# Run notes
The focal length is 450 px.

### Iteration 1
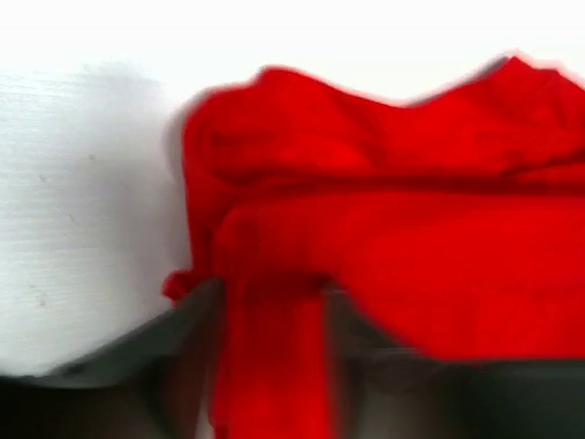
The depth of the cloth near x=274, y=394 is 20.4 cm.
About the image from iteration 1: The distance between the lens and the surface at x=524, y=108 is 22.8 cm.
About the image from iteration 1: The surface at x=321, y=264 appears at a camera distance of 18.9 cm.

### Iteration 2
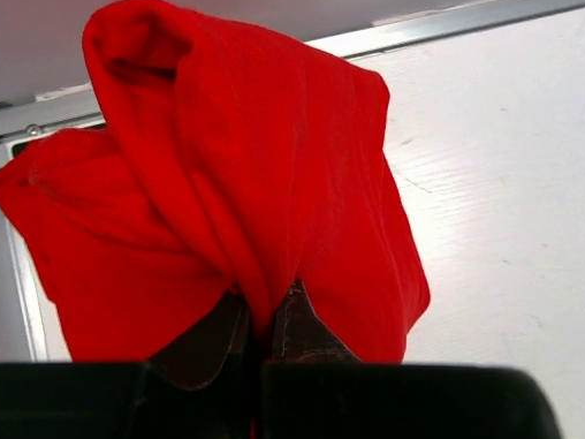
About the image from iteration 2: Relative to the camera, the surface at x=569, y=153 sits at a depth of 39.4 cm.
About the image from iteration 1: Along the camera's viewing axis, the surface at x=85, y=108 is 17.5 cm out.
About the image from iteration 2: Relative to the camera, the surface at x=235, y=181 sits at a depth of 12.0 cm.
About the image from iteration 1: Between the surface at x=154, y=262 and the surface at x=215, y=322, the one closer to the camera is the surface at x=215, y=322.
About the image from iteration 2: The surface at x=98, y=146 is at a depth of 13.9 cm.
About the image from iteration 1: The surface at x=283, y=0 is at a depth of 18.7 cm.
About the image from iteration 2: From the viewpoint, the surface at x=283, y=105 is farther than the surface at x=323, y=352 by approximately 5.6 cm.
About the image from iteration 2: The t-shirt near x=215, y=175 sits 12.1 cm from the camera.
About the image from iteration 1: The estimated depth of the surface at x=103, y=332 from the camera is 20.5 cm.
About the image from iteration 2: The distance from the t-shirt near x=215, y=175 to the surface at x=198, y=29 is 3.8 cm.
